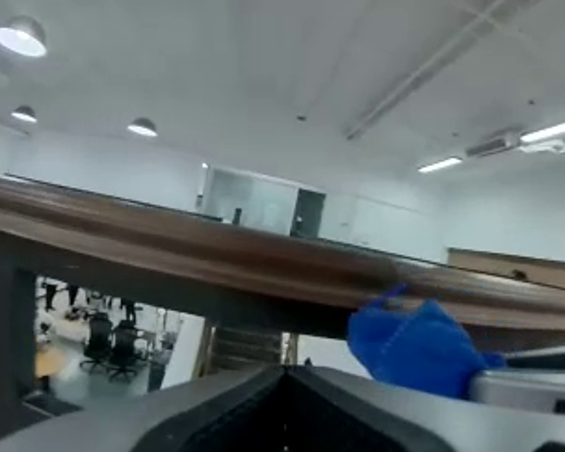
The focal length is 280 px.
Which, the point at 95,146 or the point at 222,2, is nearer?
the point at 222,2

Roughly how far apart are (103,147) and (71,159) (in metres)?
0.902

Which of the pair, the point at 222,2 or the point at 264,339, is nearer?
the point at 222,2

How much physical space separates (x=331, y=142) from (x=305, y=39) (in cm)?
317.9

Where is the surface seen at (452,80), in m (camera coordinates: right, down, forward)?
(2.331, -1.990, 3.246)

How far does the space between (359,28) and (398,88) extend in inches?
45.48

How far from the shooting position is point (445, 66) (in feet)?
9.623

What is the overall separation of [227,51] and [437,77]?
10.449ft

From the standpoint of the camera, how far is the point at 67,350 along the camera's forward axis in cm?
507.0

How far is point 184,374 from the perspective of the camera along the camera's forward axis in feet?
9.548

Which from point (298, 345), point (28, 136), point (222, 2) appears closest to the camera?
point (222, 2)

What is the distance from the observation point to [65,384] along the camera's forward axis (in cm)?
411.9

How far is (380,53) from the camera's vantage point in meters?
3.329

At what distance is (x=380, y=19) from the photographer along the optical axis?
106.90 inches

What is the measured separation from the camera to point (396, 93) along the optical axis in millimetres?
3897

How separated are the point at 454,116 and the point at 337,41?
2335 mm

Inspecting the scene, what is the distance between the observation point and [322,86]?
4538 millimetres

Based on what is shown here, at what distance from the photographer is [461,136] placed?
459.0 centimetres

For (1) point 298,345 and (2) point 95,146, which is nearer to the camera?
(1) point 298,345

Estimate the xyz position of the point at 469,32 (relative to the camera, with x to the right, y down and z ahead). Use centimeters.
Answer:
(196.3, -203.3, 227.0)

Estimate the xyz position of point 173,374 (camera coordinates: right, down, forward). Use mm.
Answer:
(-1040, 1429, 2405)

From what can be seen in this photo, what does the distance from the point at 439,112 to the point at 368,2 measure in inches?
93.69

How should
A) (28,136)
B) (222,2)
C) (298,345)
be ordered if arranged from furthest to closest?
1. (28,136)
2. (298,345)
3. (222,2)
